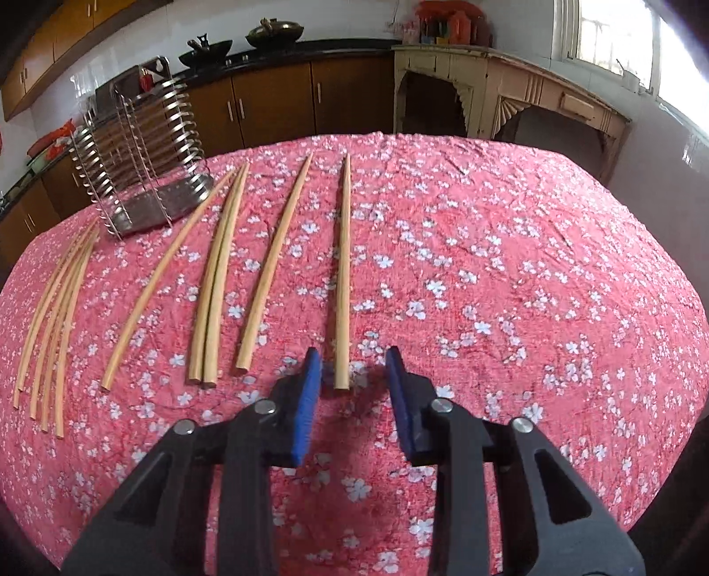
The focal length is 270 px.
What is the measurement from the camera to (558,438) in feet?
0.320

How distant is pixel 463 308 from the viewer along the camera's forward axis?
154 mm

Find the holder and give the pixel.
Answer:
(141, 155)

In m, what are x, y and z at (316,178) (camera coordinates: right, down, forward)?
(-0.038, -0.112, 0.261)

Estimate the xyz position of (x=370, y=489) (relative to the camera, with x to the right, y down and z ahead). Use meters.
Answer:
(0.007, 0.086, 0.094)

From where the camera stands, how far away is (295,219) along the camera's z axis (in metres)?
0.214

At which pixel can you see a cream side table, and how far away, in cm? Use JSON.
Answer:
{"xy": [509, 80], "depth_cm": 45.6}

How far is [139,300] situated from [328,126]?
54.08 inches

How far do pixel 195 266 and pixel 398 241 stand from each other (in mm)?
153

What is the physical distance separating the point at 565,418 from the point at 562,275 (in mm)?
119

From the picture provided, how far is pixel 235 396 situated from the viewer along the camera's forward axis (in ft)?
0.393

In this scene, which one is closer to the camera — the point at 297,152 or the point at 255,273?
the point at 255,273

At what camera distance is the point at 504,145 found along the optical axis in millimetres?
376

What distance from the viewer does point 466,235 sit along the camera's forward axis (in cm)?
19.9

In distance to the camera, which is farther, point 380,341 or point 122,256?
point 122,256

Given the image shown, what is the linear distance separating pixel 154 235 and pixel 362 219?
0.665 ft

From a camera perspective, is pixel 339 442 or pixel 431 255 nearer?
pixel 339 442

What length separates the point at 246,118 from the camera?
109.1cm

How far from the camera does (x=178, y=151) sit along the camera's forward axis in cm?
18.9
